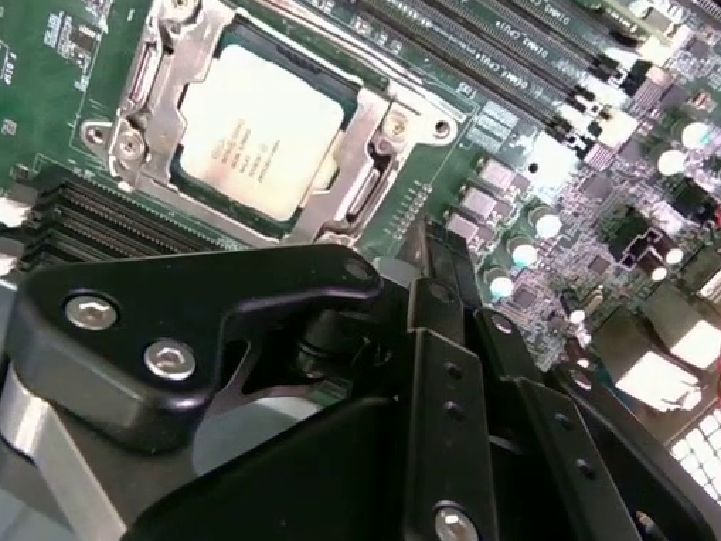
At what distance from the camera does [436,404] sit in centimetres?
8.2

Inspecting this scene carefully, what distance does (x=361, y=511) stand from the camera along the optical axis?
0.07 metres

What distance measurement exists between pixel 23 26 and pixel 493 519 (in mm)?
183

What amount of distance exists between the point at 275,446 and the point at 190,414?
0.46 inches

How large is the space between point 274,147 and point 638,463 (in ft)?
0.42

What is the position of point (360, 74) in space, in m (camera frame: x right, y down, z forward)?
(0.000, -0.057, 0.166)

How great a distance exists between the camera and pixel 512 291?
19.7 centimetres

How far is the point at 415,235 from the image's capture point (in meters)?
0.15

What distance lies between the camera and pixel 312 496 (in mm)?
67

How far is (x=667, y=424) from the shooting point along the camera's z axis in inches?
7.21

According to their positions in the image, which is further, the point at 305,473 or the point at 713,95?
the point at 713,95

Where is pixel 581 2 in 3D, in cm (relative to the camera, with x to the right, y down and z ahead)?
(6.1, -7.3, 15.3)

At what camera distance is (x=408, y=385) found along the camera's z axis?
0.281 feet

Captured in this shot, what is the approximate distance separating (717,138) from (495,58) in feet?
0.24

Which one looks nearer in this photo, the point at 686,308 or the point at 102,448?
the point at 102,448

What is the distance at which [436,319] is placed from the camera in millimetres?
112

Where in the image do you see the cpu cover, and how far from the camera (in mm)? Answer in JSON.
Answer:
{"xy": [368, 184], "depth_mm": 177}

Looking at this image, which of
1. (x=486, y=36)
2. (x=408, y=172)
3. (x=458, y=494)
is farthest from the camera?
(x=408, y=172)
